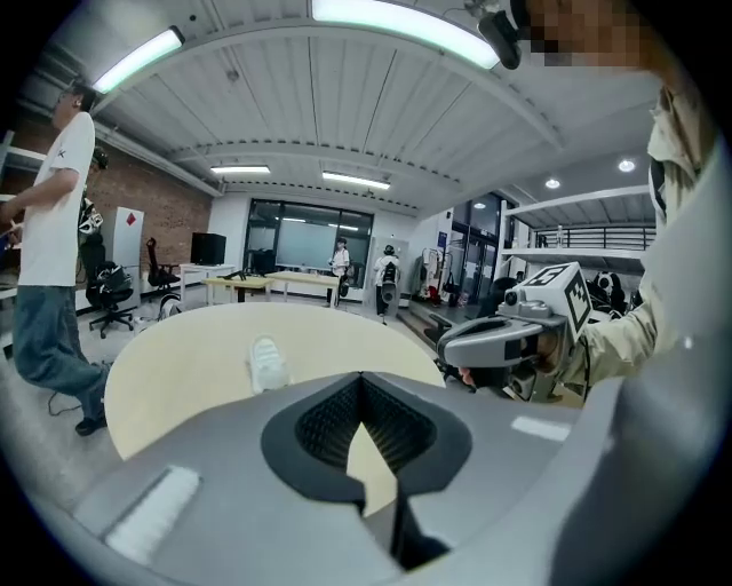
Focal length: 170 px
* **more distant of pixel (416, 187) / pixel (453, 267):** pixel (453, 267)
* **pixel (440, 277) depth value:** 4.68 m
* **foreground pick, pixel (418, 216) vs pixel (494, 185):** pixel (494, 185)
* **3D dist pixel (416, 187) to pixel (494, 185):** 1.68 m
